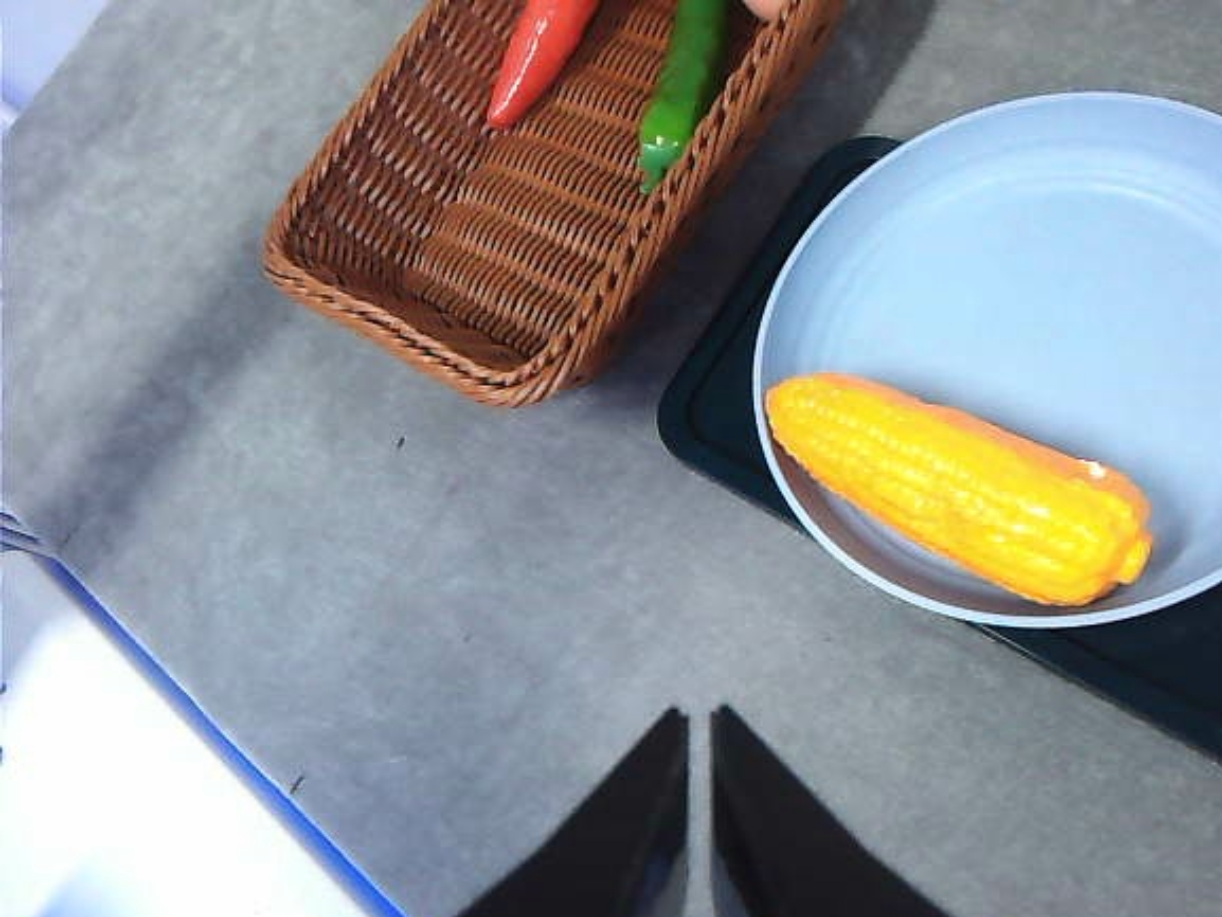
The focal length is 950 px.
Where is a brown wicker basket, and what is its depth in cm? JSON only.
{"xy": [511, 236], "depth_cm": 45.7}
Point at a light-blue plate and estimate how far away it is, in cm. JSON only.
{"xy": [1102, 278], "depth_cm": 35.1}
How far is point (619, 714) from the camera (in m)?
0.365
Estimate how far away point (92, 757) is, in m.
0.448
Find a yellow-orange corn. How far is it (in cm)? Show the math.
Pixel: (958, 483)
Edges: (767, 416), (1144, 563)
Apparent size = √((1144 − 767)² + (563 − 416)²) = 405 px
Actual size ≈ 13.3 cm
Depth = focal length × actual size / apparent size = 950 × 13.3 / 405 = 31.2 cm
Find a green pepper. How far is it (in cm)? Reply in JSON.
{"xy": [683, 87], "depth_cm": 41.0}
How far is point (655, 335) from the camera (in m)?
0.422
